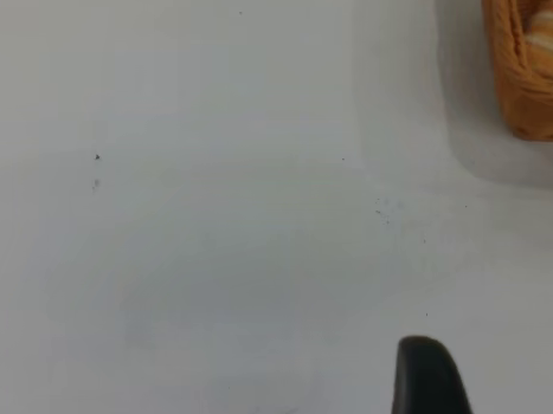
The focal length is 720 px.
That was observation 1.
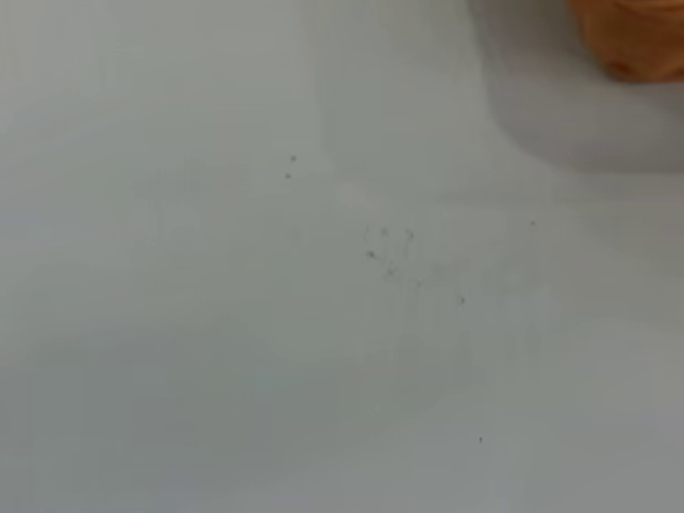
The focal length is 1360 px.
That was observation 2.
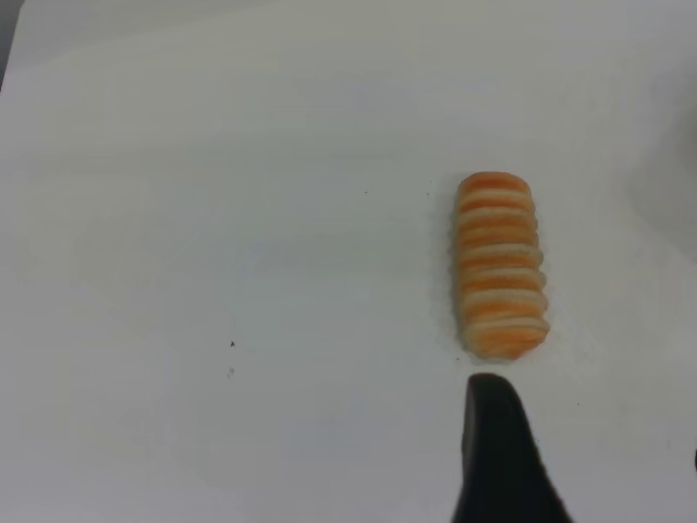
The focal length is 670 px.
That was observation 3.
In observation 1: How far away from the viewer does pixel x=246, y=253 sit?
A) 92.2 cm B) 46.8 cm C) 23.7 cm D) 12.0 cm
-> B
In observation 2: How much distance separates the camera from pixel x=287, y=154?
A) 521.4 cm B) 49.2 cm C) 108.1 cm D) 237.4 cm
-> B
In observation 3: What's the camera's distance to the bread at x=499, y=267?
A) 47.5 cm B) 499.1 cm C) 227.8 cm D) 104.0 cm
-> A
